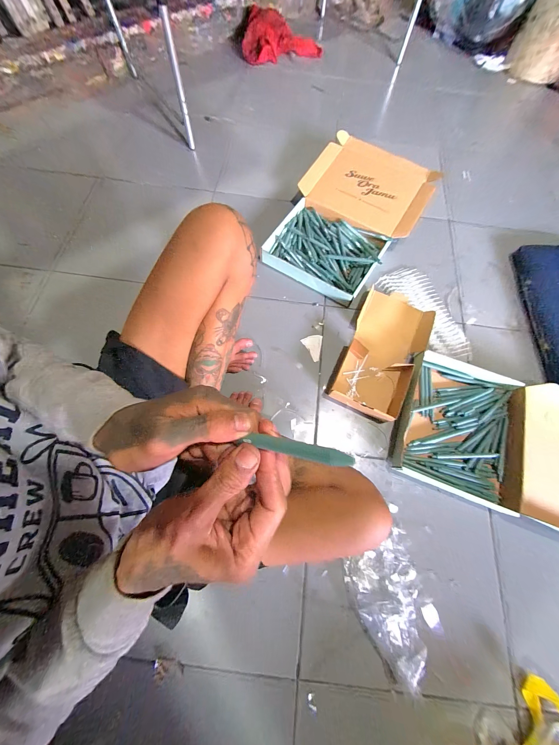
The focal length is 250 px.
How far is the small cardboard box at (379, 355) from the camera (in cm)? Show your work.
Edges: (403, 297), (355, 411)
Physical span ≈ 32.6 cm
Apparent span = √((403 − 355)² + (411 − 297)²) = 124 px
Distance from the camera = focal length × physical span ÷ apparent span = 250 × 32.6 ÷ 124 = 65.7 cm
